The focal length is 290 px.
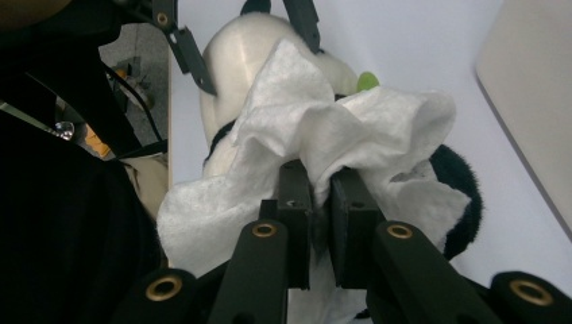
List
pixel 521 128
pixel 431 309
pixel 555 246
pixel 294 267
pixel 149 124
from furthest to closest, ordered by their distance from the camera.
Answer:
pixel 149 124
pixel 521 128
pixel 555 246
pixel 294 267
pixel 431 309

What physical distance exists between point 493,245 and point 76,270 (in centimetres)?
38.1

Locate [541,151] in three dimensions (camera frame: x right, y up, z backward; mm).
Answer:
(195, 8, -221)

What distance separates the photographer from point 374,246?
0.068 metres

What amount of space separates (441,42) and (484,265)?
0.771 ft

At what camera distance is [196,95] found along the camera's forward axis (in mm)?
337

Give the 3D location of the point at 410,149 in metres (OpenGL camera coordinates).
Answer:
(0.041, 0.004, -0.096)

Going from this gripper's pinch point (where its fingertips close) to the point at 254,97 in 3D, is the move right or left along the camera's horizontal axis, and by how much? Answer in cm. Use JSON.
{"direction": "left", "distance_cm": 2.0}

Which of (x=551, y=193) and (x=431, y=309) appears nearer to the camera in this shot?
(x=431, y=309)

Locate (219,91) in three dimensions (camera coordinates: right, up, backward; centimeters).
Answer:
(-4.2, 4.5, -18.6)

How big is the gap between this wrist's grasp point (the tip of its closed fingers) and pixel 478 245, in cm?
18.5

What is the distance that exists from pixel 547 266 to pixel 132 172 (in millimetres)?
457

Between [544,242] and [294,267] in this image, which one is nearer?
[294,267]

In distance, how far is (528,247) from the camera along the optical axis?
0.710 ft

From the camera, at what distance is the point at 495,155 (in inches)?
9.97

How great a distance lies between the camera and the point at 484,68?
0.889 ft

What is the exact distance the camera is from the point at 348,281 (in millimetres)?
76

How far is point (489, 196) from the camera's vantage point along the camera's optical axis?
238 millimetres

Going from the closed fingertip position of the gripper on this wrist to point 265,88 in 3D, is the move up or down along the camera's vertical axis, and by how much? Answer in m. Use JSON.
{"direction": "up", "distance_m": 0.032}

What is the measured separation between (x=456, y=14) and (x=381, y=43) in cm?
9.7

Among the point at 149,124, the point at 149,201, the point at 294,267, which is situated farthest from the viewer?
the point at 149,124

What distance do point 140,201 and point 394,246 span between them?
1.284 feet

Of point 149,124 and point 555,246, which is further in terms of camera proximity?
point 149,124

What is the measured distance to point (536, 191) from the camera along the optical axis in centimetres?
23.5

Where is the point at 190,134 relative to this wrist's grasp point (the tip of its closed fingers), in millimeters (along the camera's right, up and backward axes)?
(-110, 36, -200)

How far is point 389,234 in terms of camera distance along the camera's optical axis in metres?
0.066

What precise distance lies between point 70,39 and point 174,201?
0.384m
